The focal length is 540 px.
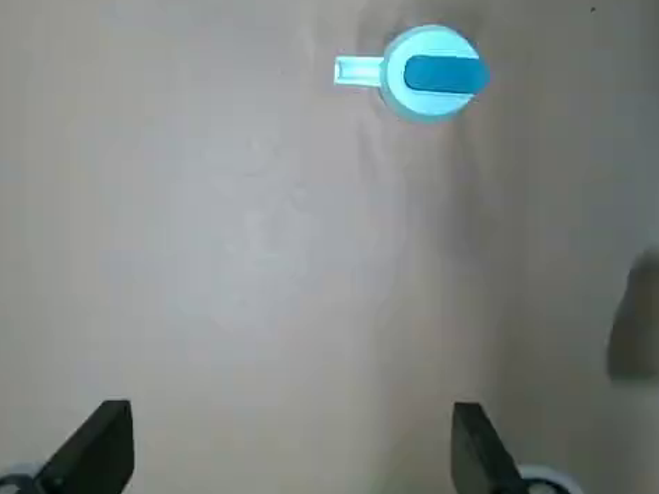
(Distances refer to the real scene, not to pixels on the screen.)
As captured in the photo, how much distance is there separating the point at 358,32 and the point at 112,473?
18.86 inches

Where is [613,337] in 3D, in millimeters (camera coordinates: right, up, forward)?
(310, -98, 593)

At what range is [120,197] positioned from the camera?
58.4cm

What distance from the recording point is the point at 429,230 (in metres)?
0.573

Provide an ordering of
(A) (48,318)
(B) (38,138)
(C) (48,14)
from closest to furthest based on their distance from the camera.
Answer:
(C) (48,14) < (B) (38,138) < (A) (48,318)

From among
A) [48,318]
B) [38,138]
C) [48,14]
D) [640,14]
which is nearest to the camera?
[640,14]

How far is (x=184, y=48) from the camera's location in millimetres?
535

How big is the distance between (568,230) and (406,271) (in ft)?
0.567

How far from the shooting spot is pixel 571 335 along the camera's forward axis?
59.6 cm

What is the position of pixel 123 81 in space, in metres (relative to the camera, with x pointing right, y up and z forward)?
(-0.211, 0.170, 0.548)

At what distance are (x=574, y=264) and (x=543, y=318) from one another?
0.068 m

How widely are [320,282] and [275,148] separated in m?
0.153

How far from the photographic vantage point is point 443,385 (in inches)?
24.52

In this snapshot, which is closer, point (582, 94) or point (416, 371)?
point (582, 94)

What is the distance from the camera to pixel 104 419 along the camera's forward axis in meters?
0.127

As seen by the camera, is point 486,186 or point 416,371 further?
point 416,371

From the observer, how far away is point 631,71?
0.516m

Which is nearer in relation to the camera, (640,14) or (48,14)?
(640,14)

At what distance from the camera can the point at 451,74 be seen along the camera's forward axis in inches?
13.37

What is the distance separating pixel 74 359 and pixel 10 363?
8.3 centimetres

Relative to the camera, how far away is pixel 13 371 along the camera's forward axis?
0.655 meters

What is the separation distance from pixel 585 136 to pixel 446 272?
0.196 m

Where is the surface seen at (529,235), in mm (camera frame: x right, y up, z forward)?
(210, 13, 567)
